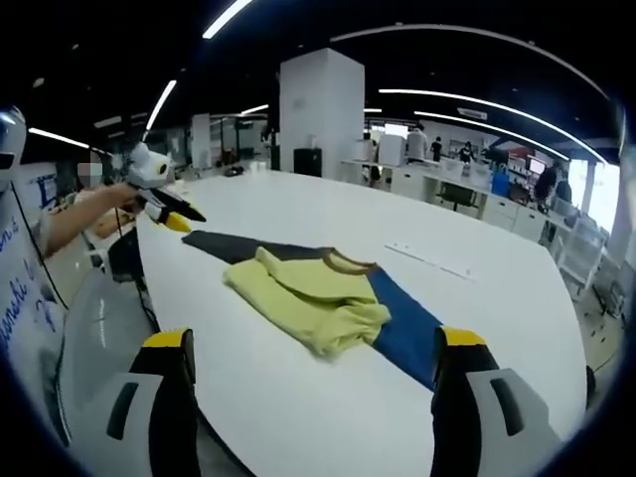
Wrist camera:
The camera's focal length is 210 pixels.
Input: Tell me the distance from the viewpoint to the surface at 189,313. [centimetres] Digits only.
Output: 33.1
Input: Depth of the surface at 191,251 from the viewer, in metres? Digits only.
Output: 0.530
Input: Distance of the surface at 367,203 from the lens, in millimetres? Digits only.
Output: 923
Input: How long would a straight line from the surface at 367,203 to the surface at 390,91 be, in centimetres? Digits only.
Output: 508.2
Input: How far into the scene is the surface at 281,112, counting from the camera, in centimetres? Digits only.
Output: 309.1
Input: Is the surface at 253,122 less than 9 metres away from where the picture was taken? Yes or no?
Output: Yes
